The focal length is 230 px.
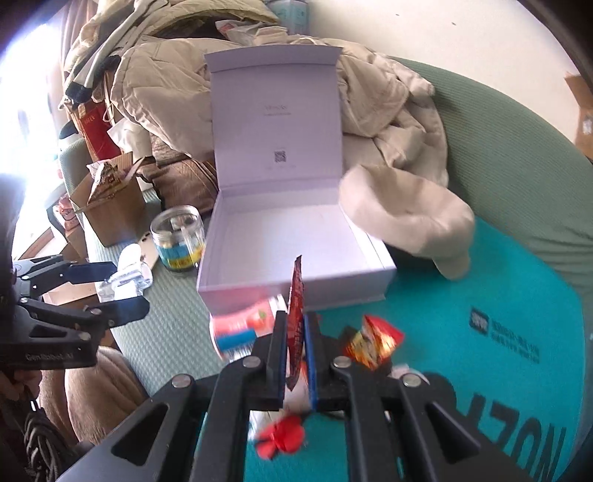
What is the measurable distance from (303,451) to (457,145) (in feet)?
2.058

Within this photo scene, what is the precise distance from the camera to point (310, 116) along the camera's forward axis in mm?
333

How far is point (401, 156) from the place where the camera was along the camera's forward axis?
36.8 cm

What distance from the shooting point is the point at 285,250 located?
337 millimetres

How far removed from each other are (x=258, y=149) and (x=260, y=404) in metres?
0.368

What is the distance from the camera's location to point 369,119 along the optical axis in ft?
1.260

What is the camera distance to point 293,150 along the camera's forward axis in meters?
0.355

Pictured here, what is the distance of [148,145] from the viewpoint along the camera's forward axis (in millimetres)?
414

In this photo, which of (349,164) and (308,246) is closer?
(308,246)

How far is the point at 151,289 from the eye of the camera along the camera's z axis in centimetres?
29.0

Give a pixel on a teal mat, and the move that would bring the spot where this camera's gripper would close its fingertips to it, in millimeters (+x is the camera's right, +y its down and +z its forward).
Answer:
[481,304], offset (286, 37, 127)

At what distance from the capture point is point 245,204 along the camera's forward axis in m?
0.396

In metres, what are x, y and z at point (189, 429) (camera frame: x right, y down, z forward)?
(-0.030, 0.050, 0.046)

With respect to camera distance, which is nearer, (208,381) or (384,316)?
(208,381)

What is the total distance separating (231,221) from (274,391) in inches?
14.03

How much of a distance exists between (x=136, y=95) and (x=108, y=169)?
136 millimetres

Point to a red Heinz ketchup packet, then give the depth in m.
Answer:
(296, 296), 0.126 m

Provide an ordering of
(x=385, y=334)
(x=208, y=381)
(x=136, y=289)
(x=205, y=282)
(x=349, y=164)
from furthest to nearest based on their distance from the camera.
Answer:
(x=349, y=164) > (x=205, y=282) > (x=385, y=334) > (x=136, y=289) > (x=208, y=381)

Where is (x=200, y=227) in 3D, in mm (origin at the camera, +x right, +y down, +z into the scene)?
(-130, -40, 294)
